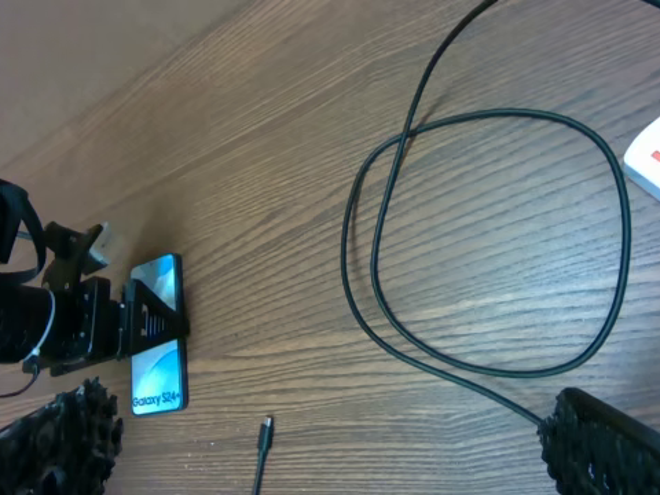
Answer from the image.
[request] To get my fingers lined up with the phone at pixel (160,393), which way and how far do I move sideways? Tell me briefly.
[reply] Just about 17.7 cm left.
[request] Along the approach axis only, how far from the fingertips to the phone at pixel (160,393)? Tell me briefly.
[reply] Around 26.3 cm forward.
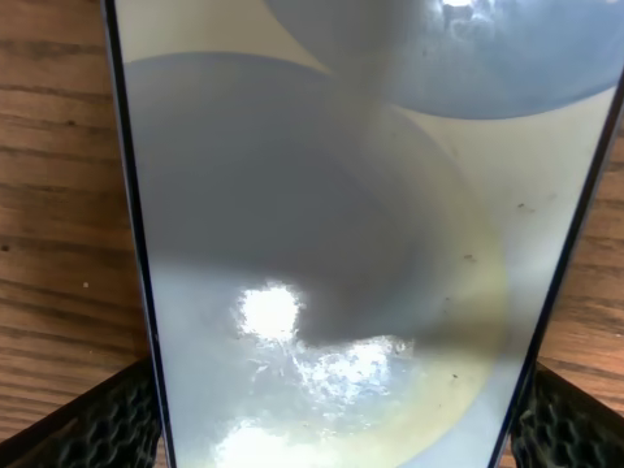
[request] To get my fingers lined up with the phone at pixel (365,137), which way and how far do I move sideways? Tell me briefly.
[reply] Just about 0.8 cm right.
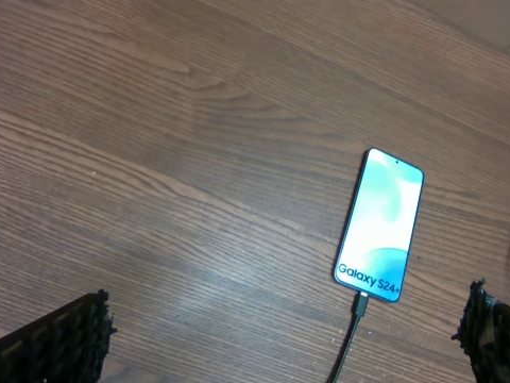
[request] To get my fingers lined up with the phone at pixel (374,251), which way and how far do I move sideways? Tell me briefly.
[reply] Just about 10.1 cm right.
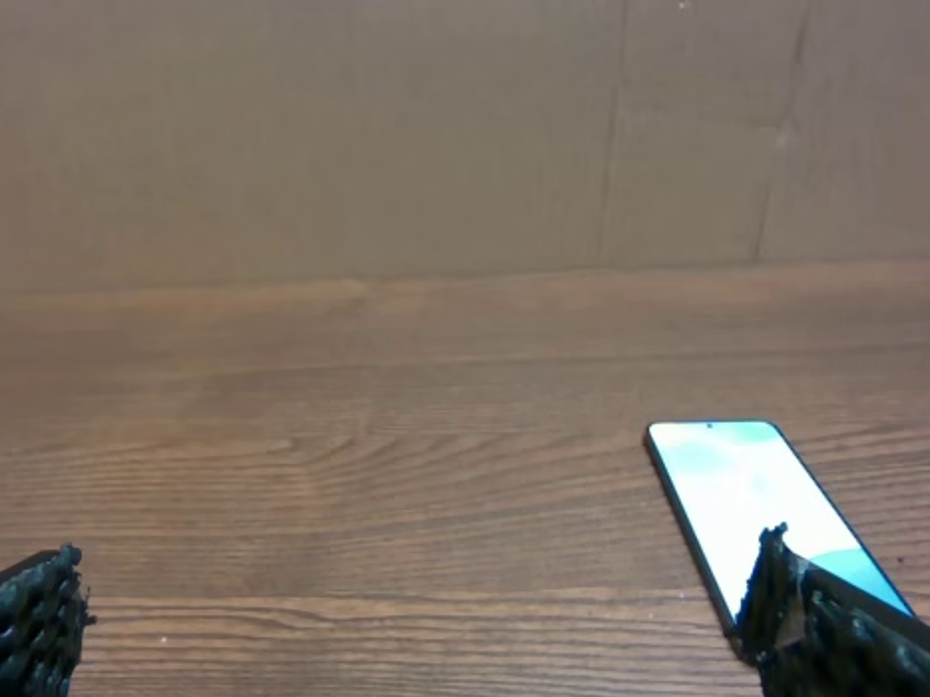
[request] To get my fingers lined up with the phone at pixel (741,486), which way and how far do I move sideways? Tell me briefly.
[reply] Just about 18.0 cm right.
